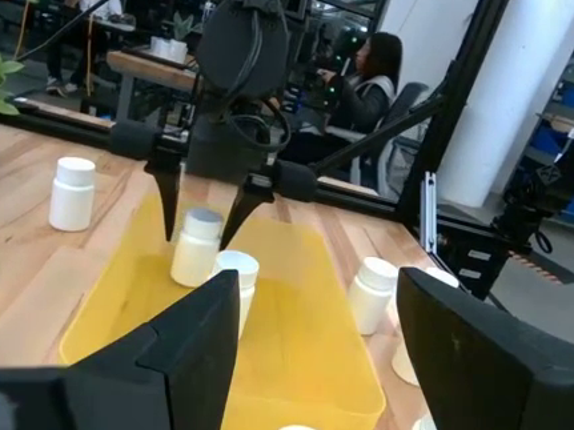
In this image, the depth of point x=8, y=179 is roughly 51.4 cm.
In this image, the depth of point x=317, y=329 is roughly 38.8 cm.
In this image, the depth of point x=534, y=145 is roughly 430.4 cm.
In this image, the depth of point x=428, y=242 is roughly 73.0 cm.
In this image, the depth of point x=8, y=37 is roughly 359.4 cm.
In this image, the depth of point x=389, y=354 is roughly 41.6 cm.
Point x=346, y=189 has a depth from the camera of 83.1 cm.
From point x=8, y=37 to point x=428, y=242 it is 416.6 cm.
